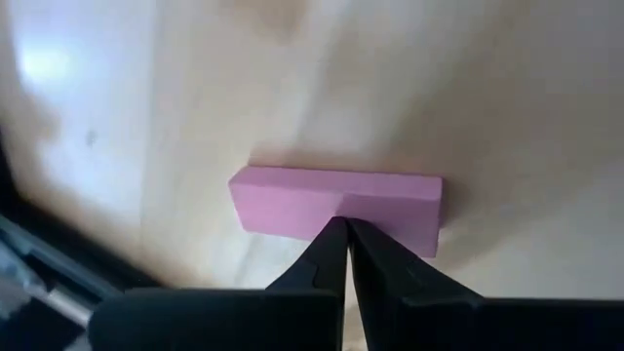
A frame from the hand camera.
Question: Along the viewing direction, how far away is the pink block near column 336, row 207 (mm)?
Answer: 107

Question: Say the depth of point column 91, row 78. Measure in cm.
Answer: 12.7

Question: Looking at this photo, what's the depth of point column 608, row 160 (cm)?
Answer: 8.1

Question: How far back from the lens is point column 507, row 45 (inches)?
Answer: 3.0

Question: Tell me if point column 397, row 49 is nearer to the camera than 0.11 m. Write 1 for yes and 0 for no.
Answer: 1

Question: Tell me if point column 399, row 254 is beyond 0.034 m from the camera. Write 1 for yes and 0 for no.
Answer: 1

